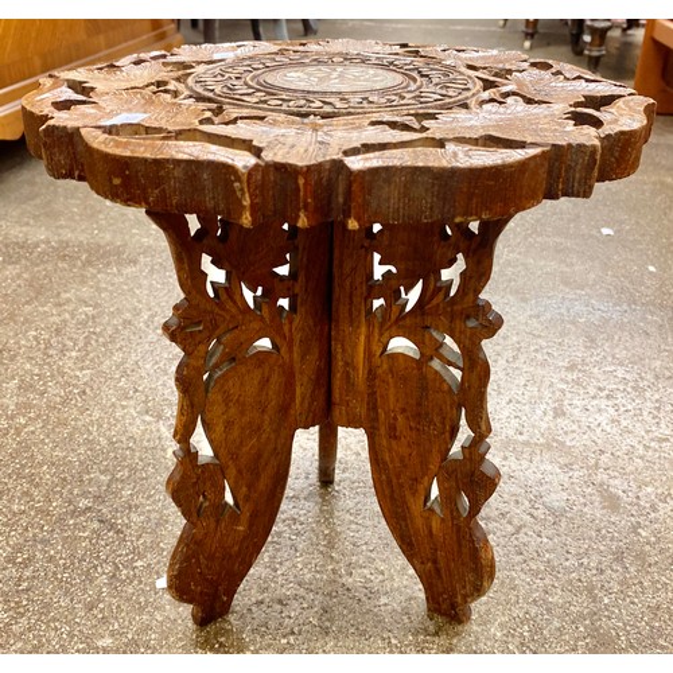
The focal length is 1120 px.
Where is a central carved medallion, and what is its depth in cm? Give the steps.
Position in the image: (335, 84)
Opposite edges: (187, 81), (478, 84)
Size in pixels = sqrt((478 - 187)^2 + (84 - 81)^2) = 291 px
Real size ≈ 20.4 cm
Depth = focal length * real size / size in pixels = 1120 * 20.4 / 291 = 78.5 cm
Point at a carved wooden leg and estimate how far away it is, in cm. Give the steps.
Position in the image: (241, 391)
Opposite edges: (209, 621), (257, 229)
Size in pixels = sqrt((257 - 209)^2 + (621 - 229)^2) = 395 px
Real size ≈ 26.3 cm
Depth = focal length * real size / size in pixels = 1120 * 26.3 / 395 = 74.6 cm
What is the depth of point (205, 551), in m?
0.786
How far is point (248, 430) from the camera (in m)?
0.756
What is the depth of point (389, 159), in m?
0.607
